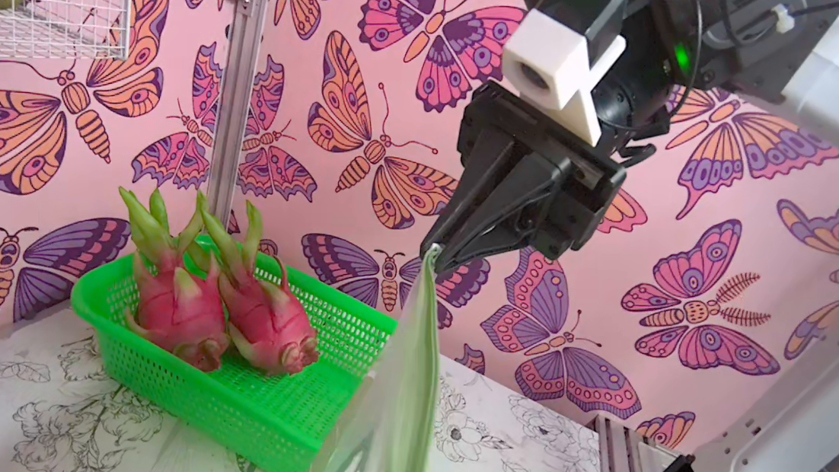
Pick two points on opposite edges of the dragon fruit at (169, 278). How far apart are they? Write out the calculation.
Real span ≈ 8.7 cm
Opposite edges: (136, 281), (216, 276)
Span in pixels = √((216 - 136)² + (281 - 276)²) = 80 px
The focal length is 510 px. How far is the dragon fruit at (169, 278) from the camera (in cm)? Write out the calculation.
Depth = focal length · real span / span in pixels = 510 · 8.7 / 80 = 55.5 cm
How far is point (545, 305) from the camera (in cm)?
78.3
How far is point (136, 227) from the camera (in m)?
0.590
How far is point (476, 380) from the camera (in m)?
0.794
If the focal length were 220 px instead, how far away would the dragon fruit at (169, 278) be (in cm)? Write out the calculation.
Depth = focal length · real span / span in pixels = 220 · 8.7 / 80 = 23.9 cm
